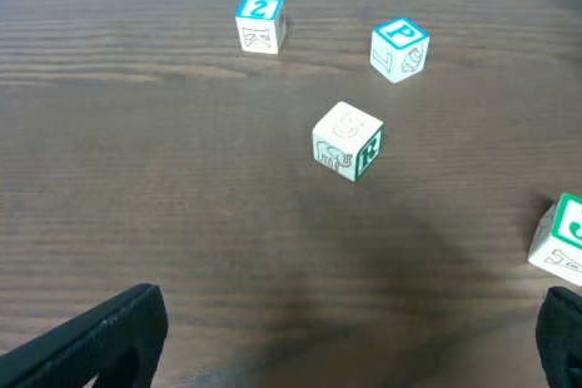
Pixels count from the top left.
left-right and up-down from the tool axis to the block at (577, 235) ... 11.0 cm to the right / 4.4 cm down
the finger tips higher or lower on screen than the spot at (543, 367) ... higher
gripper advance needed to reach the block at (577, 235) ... 8.8 cm
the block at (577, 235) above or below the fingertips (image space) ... above
